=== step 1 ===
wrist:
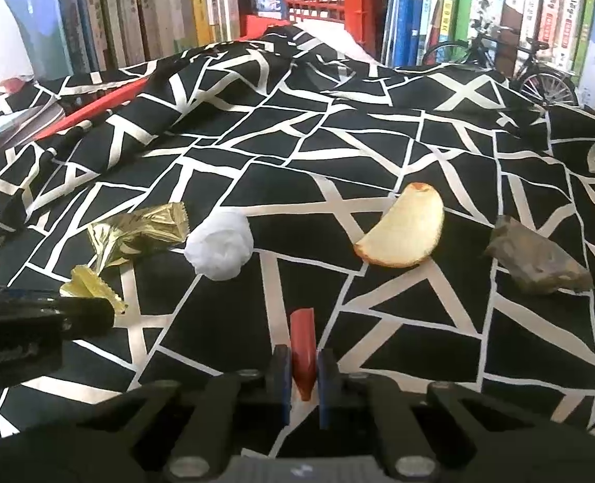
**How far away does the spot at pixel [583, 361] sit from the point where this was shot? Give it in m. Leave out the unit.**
0.148

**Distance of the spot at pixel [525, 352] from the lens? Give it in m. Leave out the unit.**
0.165

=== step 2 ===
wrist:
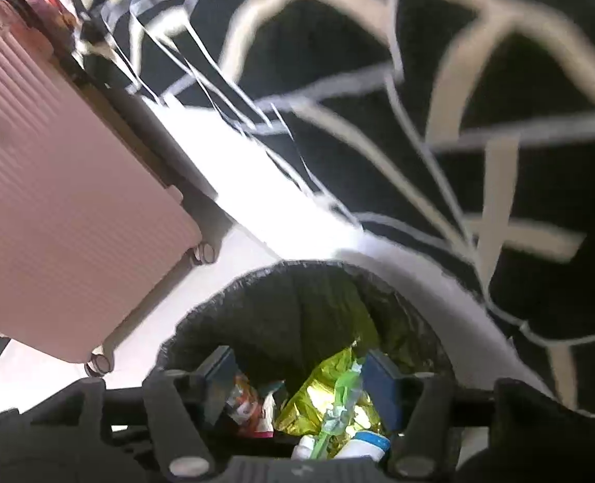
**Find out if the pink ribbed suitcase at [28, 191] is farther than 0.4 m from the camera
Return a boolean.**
True

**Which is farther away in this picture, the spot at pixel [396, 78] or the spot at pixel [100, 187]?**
spot at pixel [100, 187]

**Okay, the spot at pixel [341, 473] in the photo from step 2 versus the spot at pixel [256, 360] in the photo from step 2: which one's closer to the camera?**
spot at pixel [341, 473] in the photo from step 2

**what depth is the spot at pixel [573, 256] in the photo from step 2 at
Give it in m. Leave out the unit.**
0.089

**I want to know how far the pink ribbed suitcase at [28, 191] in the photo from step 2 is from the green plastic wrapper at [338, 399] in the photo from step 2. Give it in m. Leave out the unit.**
0.601

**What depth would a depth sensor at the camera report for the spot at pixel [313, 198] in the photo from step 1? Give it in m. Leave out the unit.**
0.259

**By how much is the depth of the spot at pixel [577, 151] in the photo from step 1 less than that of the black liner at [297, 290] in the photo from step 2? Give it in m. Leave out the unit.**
0.125

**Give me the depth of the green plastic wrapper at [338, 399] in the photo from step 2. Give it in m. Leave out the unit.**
0.413

